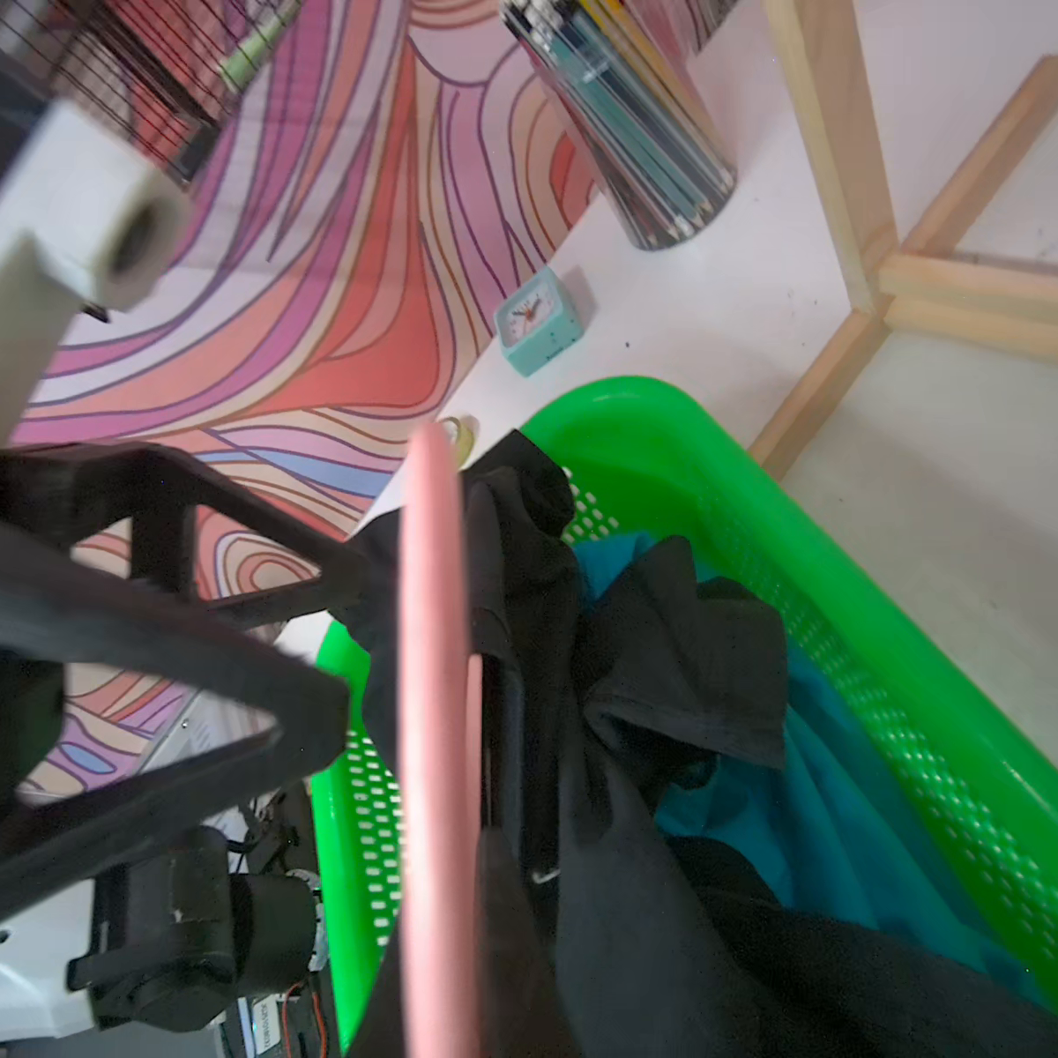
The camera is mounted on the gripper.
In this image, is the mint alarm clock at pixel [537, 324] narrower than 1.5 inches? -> No
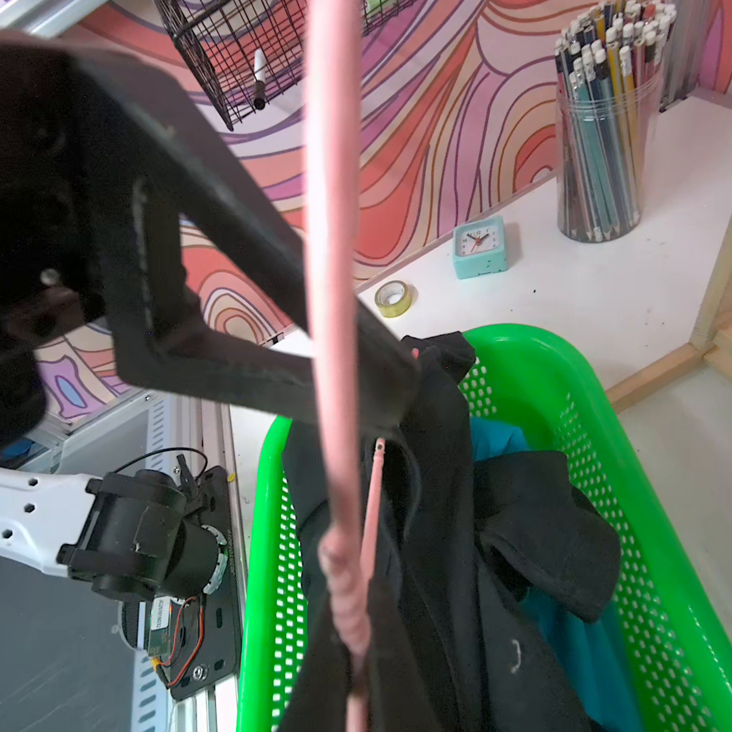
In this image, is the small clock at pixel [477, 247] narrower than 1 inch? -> No
